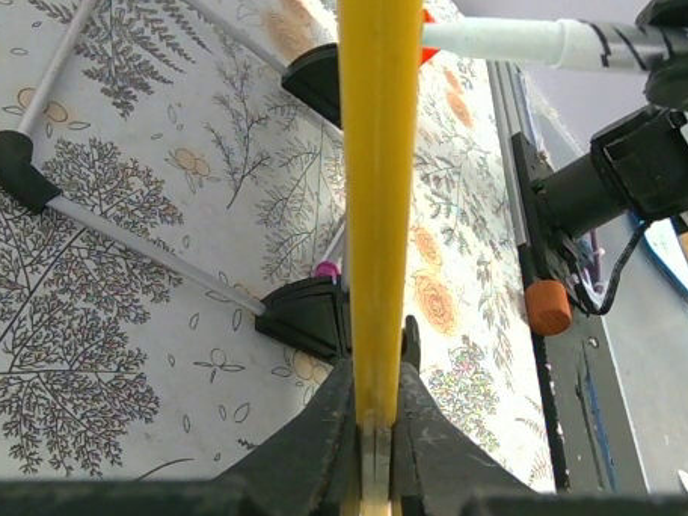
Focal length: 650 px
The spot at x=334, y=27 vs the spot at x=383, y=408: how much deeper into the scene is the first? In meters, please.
0.350
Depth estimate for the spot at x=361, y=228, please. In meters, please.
0.067
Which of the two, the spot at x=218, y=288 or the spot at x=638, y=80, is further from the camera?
spot at x=638, y=80
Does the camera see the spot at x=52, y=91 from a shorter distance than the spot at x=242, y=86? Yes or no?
Yes.
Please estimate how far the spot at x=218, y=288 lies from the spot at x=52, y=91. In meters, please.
0.088
